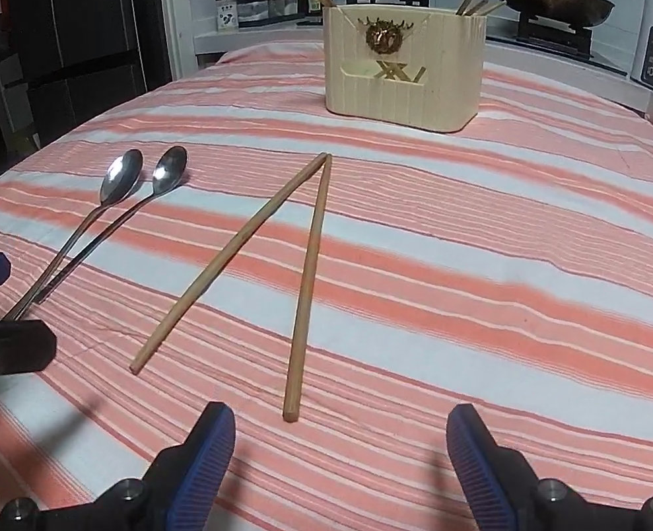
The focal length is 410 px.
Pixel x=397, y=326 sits 7.3 inches from the camera.
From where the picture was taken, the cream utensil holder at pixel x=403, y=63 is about 14.3 inches away.
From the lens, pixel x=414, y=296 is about 8.0 inches away.
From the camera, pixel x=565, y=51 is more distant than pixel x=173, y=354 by 20.2 inches.
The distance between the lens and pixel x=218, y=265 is 8.9 inches.
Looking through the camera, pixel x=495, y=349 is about 6.8 inches away.
